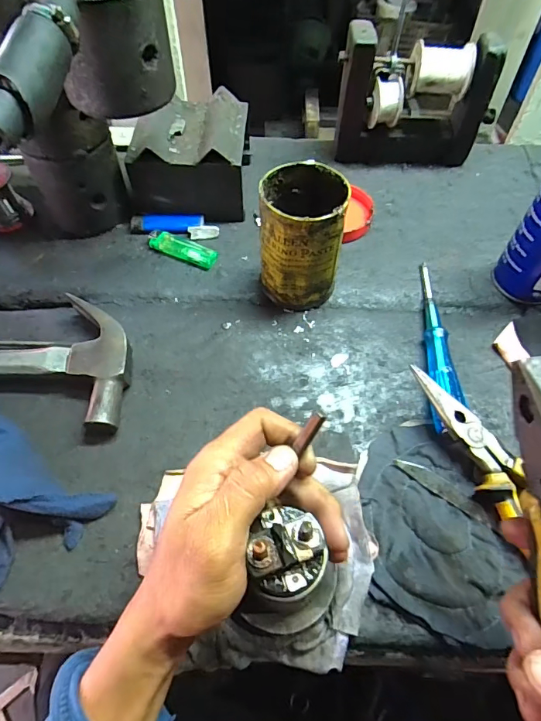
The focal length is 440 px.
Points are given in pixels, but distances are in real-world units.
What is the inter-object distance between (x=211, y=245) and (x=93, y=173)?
13.6cm

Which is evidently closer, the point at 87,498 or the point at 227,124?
the point at 87,498

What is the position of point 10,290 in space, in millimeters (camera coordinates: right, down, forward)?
(-275, -74, 466)

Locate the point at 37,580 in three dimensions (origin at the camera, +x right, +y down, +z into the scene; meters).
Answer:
(-0.166, 0.157, 0.314)

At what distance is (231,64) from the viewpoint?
8.040ft

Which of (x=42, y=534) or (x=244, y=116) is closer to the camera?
(x=42, y=534)

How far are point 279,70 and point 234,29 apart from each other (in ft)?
1.018

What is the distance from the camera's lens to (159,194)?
0.485 metres

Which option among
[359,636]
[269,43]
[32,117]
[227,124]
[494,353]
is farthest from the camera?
[269,43]

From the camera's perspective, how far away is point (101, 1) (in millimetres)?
288

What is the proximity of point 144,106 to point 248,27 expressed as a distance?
2.508 meters

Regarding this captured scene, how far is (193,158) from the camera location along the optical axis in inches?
17.66

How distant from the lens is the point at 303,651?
0.284 meters

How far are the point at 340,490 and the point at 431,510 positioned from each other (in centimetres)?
6.8

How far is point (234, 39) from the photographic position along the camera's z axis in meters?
2.360

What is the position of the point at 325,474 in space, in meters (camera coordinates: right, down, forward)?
(0.042, 0.086, 0.332)

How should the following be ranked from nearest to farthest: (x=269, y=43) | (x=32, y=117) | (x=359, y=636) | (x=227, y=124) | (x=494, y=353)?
(x=32, y=117), (x=359, y=636), (x=494, y=353), (x=227, y=124), (x=269, y=43)

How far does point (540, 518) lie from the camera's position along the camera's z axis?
8.49 inches

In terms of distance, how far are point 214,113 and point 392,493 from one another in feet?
1.392

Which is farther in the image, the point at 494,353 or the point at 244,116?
the point at 244,116

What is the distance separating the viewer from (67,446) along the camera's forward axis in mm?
370

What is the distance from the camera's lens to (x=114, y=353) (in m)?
0.386

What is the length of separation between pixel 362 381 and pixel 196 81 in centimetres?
85.2
